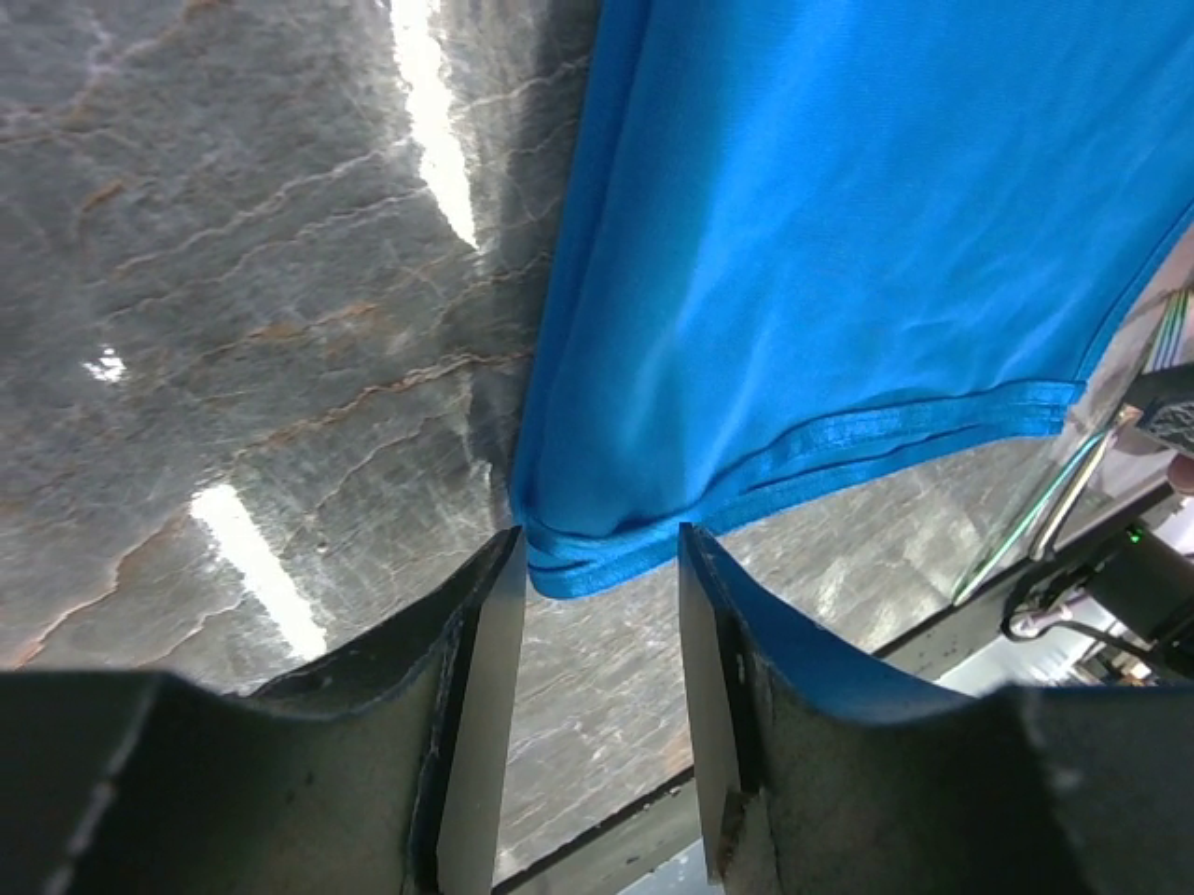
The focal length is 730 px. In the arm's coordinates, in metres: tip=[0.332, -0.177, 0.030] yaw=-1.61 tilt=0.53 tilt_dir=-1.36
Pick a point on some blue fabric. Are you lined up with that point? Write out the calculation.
Blue fabric: at (864, 234)
Spot straight below the gripper: (578, 513)
Error right in the picture ≈ 0.080 m
Error up in the picture ≈ 0.039 m
Picture right, in the arm's axes = (cos(yaw), sin(yaw)) = (cos(-1.61), sin(-1.61)) = (-0.039, -0.999)
Picture up, in the arm's axes = (-sin(yaw), cos(yaw)) = (0.999, -0.039)
Move = error right · picture right + error up · picture up = 0.080 · (-0.039, -0.999) + 0.039 · (0.999, -0.039) = (0.036, -0.081) m
New position = tip + move = (0.332, -0.177) + (0.036, -0.081) = (0.368, -0.258) m
Length of the move = √(0.036² + (-0.081)²) = 0.089 m
Lined up (within 0.02 m)? 0.089 ≥ 0.02, so no
